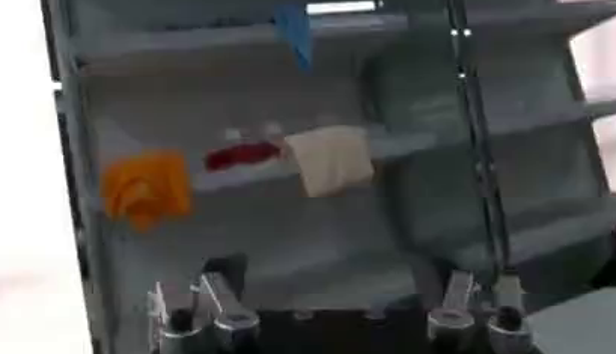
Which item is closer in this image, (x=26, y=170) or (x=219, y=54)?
(x=219, y=54)

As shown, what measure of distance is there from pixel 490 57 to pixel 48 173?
1.614 m

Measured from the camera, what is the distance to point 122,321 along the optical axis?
4.454ft

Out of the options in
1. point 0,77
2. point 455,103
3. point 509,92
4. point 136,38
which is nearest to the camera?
point 136,38

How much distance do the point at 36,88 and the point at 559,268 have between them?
1.879 meters

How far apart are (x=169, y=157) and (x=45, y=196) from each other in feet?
2.216

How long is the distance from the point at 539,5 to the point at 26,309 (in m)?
1.847

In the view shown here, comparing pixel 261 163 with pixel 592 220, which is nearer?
pixel 261 163

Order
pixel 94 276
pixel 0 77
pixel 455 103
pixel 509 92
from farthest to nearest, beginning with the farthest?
pixel 509 92
pixel 0 77
pixel 455 103
pixel 94 276

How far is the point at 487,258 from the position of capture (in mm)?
1302

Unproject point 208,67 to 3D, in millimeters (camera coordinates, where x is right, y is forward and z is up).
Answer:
(-286, 1405, 317)

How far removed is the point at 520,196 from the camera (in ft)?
6.168

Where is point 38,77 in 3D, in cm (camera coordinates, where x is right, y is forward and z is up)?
(-85.7, 153.9, 31.6)

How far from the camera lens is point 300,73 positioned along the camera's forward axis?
1639 mm

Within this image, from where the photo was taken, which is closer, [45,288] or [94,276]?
[94,276]

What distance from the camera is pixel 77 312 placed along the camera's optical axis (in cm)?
155.6

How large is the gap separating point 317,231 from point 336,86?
49.1cm

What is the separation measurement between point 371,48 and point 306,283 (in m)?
0.735

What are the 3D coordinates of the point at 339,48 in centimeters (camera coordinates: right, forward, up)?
(9.3, 145.8, 38.1)

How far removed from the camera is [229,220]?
1.514 meters

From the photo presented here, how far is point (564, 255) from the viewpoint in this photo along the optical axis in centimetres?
182.3

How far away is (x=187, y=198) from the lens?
1105 millimetres

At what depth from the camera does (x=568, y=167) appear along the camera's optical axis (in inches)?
76.33
